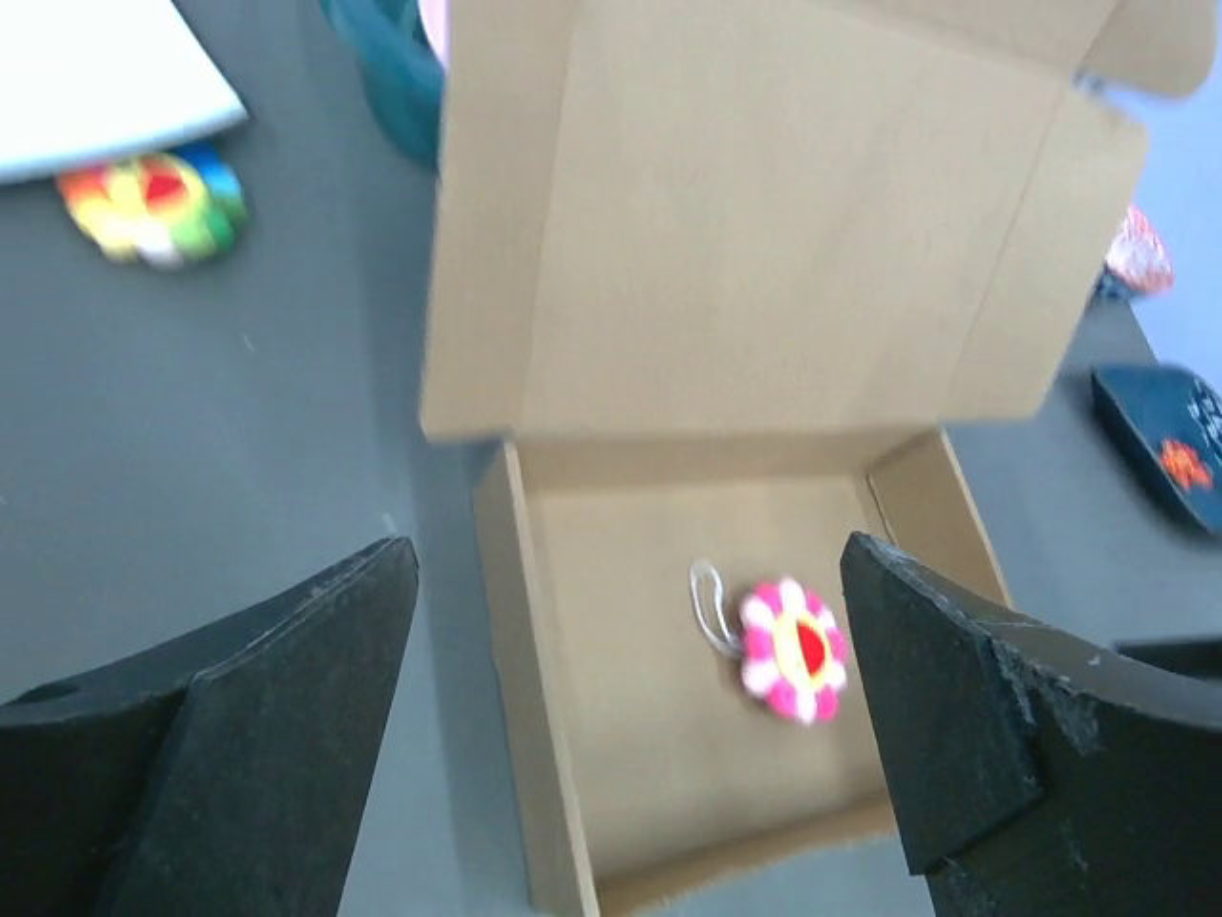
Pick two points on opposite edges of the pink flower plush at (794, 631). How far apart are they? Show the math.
Physical size ≈ 6.8 cm
Endpoints: (794, 581), (794, 719)
Size in pixels = 719 − 581 = 138 px
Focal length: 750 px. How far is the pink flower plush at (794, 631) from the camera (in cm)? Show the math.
Depth = focal length × physical size / size in pixels = 750 × 6.8 / 138 = 37.0 cm
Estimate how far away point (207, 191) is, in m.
0.342
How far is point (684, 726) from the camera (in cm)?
35.2
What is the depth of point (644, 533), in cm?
38.5
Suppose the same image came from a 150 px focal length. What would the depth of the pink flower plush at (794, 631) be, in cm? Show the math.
Depth = focal length × physical size / size in pixels = 150 × 6.8 / 138 = 7.4 cm
